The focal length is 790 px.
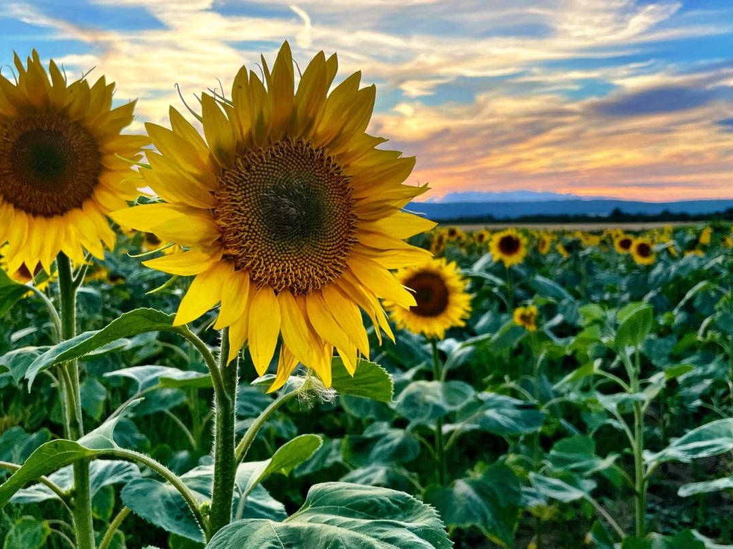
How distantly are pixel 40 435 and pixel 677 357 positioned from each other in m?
5.02

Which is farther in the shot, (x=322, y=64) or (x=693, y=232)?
(x=693, y=232)

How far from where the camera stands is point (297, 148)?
4.79 feet

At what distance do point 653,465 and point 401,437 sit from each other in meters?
0.92

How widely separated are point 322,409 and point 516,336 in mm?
1485

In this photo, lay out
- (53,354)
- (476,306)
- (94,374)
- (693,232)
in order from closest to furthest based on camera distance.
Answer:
(53,354), (94,374), (476,306), (693,232)

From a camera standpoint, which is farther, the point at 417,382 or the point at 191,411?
the point at 191,411

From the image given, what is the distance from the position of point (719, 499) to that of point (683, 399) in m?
0.60

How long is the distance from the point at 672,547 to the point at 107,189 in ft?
7.08

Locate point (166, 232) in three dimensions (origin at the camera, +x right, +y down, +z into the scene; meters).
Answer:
(-0.32, -0.07, 1.26)

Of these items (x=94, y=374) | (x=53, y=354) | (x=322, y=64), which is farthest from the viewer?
(x=94, y=374)

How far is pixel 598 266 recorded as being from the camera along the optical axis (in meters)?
11.3

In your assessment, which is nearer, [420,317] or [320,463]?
[320,463]

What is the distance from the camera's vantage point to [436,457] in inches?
127

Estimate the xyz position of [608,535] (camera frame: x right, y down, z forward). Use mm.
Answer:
(932, 1007, 3075)

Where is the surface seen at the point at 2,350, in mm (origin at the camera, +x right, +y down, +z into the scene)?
(-2050, 430, 4339)

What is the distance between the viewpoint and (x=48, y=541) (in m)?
3.22

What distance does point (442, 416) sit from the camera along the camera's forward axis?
2.95 meters

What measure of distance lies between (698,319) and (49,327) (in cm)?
548

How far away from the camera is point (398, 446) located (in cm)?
304

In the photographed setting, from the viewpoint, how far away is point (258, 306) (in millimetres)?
1413

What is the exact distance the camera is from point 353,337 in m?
1.49

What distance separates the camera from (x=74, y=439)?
1.98 m
